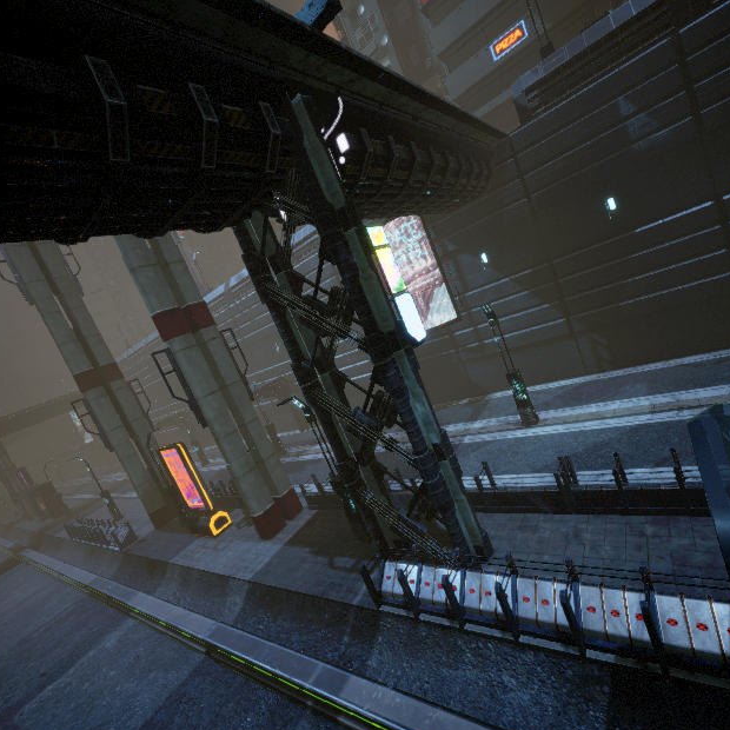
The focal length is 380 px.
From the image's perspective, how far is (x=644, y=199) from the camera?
15456 mm

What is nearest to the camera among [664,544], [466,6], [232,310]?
[664,544]

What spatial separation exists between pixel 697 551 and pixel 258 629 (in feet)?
40.3

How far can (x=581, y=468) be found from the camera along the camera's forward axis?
39.4ft

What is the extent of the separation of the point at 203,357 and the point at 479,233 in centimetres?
1442

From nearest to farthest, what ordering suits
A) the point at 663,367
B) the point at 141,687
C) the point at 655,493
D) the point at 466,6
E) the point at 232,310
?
the point at 655,493 → the point at 141,687 → the point at 663,367 → the point at 466,6 → the point at 232,310

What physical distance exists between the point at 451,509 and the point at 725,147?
16563 mm

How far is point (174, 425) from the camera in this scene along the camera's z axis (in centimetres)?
4497

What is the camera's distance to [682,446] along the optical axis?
11043 mm

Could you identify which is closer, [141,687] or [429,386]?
[141,687]

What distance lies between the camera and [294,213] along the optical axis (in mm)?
8498

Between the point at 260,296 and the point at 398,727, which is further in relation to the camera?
the point at 260,296

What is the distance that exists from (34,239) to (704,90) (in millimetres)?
20294

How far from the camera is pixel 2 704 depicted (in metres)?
14.2

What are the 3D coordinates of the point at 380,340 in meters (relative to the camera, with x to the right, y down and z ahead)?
(0.35, -0.53, 8.29)

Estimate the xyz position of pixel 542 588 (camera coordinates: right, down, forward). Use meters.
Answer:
(3.62, 4.57, 7.69)

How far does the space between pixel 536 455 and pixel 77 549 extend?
104 ft

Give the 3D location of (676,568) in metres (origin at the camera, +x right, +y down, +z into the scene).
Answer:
(6.35, 4.15, 7.66)

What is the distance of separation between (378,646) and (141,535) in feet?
64.3

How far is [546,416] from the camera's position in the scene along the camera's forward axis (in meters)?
16.4

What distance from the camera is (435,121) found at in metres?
12.7

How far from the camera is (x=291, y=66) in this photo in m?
7.35
